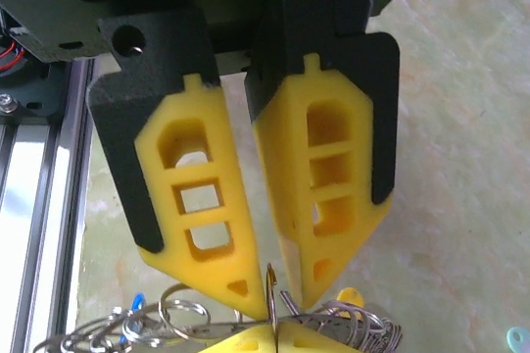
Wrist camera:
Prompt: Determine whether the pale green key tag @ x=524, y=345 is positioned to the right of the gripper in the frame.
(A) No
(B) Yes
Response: B

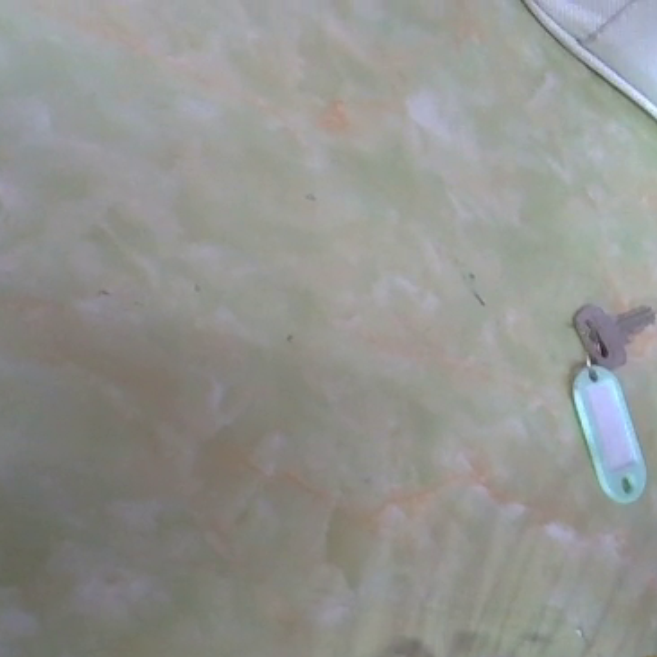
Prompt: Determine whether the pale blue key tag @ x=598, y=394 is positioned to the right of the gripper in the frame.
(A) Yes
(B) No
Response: A

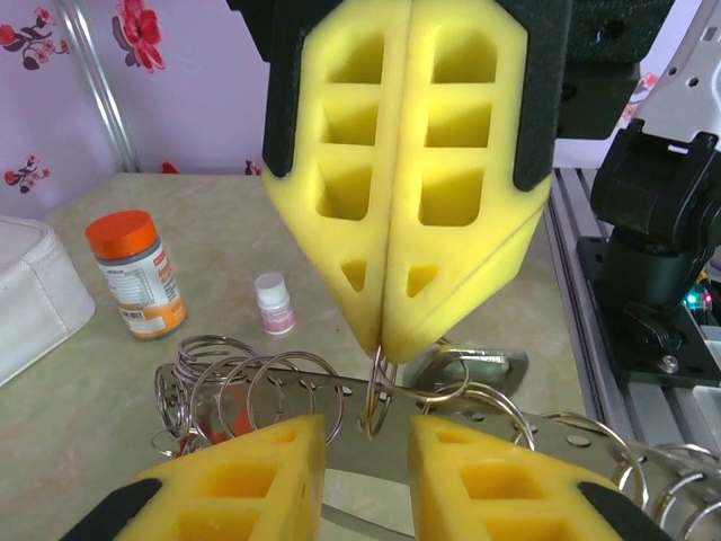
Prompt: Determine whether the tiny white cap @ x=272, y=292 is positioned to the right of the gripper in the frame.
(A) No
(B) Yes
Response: A

